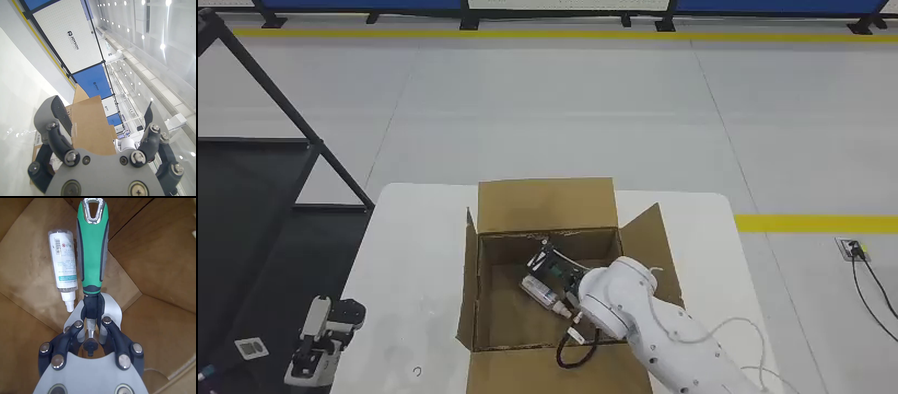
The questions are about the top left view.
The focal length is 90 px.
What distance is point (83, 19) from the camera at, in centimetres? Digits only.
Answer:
178.8
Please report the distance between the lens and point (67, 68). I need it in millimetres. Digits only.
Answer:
2502
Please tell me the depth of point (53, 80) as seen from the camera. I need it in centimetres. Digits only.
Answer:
187.1
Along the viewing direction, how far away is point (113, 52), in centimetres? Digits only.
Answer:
1216.8
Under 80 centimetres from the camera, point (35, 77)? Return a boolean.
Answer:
true
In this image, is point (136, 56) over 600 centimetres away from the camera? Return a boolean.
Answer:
true
